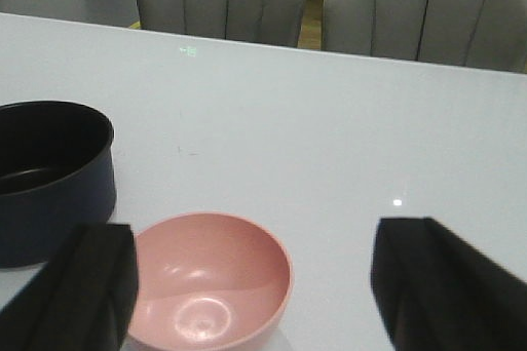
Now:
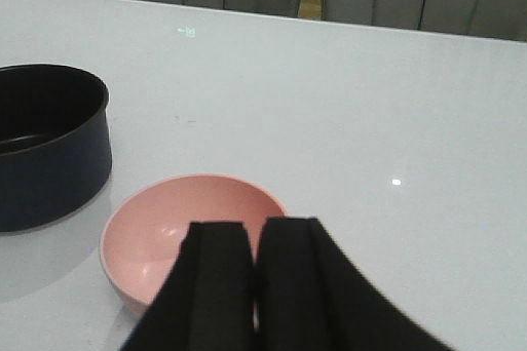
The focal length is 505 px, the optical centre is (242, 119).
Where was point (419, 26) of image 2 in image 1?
[417, 54]
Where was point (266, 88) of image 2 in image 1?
[267, 120]
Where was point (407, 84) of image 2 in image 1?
[405, 117]
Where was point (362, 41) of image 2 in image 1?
[361, 72]
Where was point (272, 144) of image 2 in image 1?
[273, 177]
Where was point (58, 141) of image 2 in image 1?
[64, 179]
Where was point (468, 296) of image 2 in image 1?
hidden
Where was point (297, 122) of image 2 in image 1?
[297, 155]
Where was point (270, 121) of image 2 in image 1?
[271, 154]
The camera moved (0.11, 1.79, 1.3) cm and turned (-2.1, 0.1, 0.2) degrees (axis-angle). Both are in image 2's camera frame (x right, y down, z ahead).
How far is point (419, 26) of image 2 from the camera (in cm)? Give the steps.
In image 1: (417, 54)
Lens distortion: small
With the camera's turn undone = (417, 54) rotated by (2.1, -0.1, -0.2) degrees = (417, 35)
Parallax in y = 35 - 26 = 9 px, too small to triangulate
Depth by eye: about 126.3 cm
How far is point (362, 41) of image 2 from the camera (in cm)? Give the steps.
In image 1: (361, 72)
Lens distortion: small
With the camera's turn undone = (361, 72) rotated by (2.1, -0.1, -0.2) degrees = (360, 53)
Parallax in y = 53 - 41 = 12 px
Pixels from centre = 53 - 119 = -66 px
Depth = (focal length * move down - pixels from centre * move ahead) / parallax = (505 * 1.79 - (-66) * 1.3) / 12 = (903.95 - (-85.8)) / 12 = 989.75 / 12 = 82.5 cm
